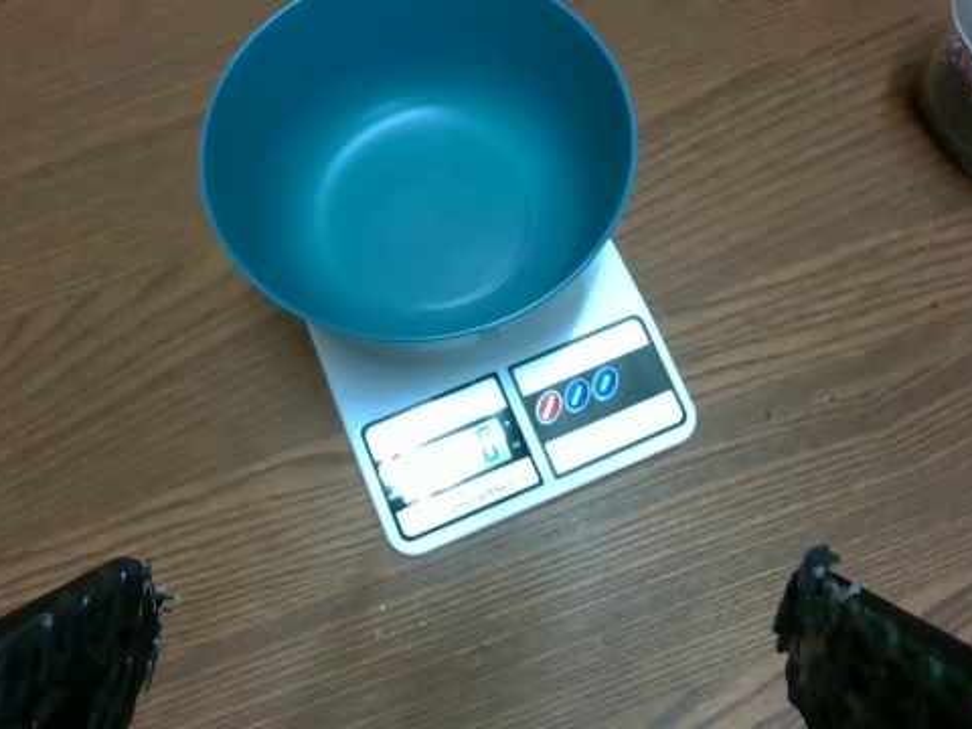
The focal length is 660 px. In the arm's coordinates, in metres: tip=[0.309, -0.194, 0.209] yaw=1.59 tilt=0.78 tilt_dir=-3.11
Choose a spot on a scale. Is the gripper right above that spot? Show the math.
Scale: pixel (509, 414)
Going straight down, the gripper lands at: (482, 592)
Error right in the picture: about 0.011 m
Error up in the picture: about 0.077 m
Picture right, in the arm's axes = (cos(yaw), sin(yaw)) = (cos(1.59), sin(1.59)) = (-0.019, 1.000)
Picture up, in the arm's axes = (-sin(yaw), cos(yaw)) = (-1.000, -0.019)
Move = error right * picture right + error up * picture up = 0.011 * (-0.019, 1.000) + 0.077 * (-1.000, -0.019) = (-0.077, 0.010) m
Target = tip + move = (0.309, -0.194) + (-0.077, 0.010) = (0.232, -0.184) m
Distance to move = sqrt((-0.077)^2 + 0.010^2) = 0.078 m
Lined up (within 0.02 m)? 0.078 >= 0.02, so no
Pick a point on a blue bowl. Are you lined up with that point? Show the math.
Blue bowl: pixel (420, 138)
Going straight down, the gripper lands at: (482, 592)
Error right in the picture: about -0.031 m
Error up in the picture: about 0.206 m
Picture right, in the arm's axes = (cos(yaw), sin(yaw)) = (cos(1.59), sin(1.59)) = (-0.019, 1.000)
Picture up, in the arm's axes = (-sin(yaw), cos(yaw)) = (-1.000, -0.019)
Move = error right * picture right + error up * picture up = -0.031 * (-0.019, 1.000) + 0.206 * (-1.000, -0.019) = (-0.205, -0.035) m
Target = tip + move = (0.309, -0.194) + (-0.205, -0.035) = (0.104, -0.229) m
Distance to move = sqrt((-0.205)^2 + (-0.035)^2) = 0.208 m
Lined up (within 0.02 m)? 0.208 >= 0.02, so no
